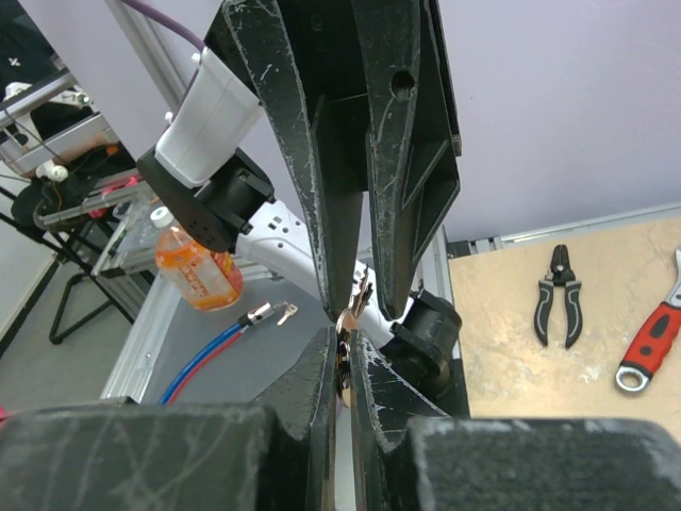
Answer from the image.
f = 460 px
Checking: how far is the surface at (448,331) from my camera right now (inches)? 19.5 inches
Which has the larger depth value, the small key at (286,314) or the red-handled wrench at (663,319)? the small key
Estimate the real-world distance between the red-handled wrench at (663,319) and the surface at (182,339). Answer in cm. 71.0 centimeters
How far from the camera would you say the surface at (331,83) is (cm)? 17.8 centimeters
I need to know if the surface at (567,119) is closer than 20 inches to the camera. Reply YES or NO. NO
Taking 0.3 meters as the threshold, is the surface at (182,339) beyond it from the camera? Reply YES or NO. YES
